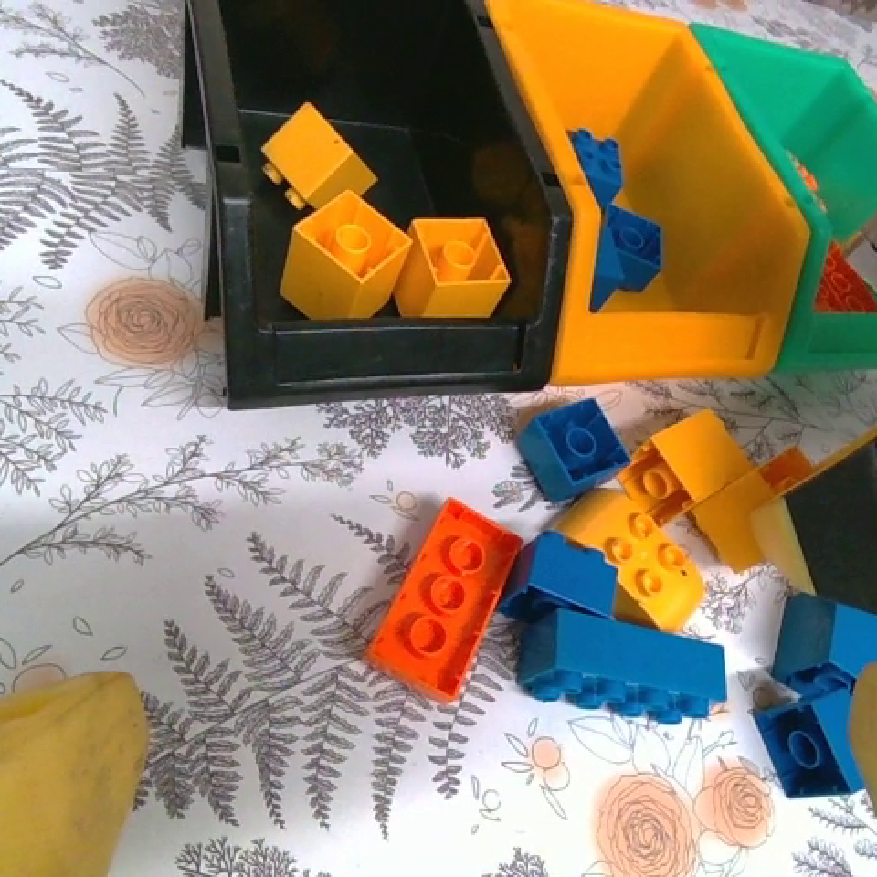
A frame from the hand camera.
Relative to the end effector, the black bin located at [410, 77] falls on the left.
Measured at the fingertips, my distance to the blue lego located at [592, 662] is fourteen centimetres.
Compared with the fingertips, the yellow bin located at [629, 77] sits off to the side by seven centimetres right.
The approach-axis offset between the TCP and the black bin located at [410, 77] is thirty-one centimetres.
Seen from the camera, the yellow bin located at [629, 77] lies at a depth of thirty-seven centimetres.
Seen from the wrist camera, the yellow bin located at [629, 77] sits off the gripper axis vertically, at eight centimetres up.
